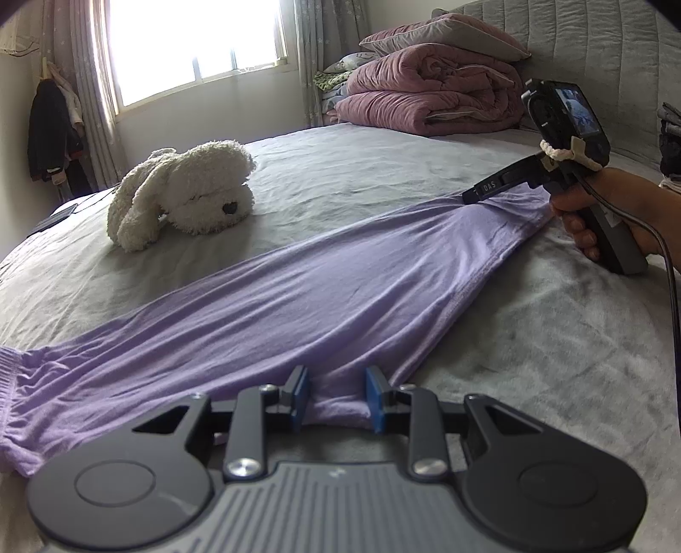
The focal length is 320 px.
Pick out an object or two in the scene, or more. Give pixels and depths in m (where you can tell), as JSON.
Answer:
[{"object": "padded headboard", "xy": [596, 51]}, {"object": "lilac garment", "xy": [298, 289], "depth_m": 0.225}, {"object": "grey bed", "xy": [553, 340], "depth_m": 0.155}, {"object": "white stuffed dog", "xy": [182, 195], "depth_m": 0.340}, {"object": "folded pink quilt", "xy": [430, 93], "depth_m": 0.773}, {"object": "window", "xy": [192, 43]}]

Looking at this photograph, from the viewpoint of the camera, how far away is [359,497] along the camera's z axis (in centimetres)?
5.2

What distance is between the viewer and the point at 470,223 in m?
0.288

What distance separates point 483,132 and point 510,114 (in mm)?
164

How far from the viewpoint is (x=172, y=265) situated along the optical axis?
0.999 feet

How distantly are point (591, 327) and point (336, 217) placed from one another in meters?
0.273

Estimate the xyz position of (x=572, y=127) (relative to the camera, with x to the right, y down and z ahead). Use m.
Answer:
(0.176, -0.128, 0.162)

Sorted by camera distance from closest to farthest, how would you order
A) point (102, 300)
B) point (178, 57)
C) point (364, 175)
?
point (102, 300) → point (364, 175) → point (178, 57)

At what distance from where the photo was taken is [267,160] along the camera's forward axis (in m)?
0.744

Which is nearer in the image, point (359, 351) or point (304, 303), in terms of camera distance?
point (359, 351)

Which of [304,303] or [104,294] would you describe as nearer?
[304,303]

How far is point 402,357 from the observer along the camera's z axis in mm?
158

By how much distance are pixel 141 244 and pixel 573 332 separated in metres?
0.450

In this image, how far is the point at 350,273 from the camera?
0.766 feet

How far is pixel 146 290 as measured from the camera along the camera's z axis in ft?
0.887

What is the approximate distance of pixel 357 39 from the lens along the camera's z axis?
1.828 metres

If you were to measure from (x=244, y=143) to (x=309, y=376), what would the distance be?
2.371 meters

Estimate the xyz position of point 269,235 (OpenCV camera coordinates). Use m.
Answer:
(-0.070, -0.067, 0.324)
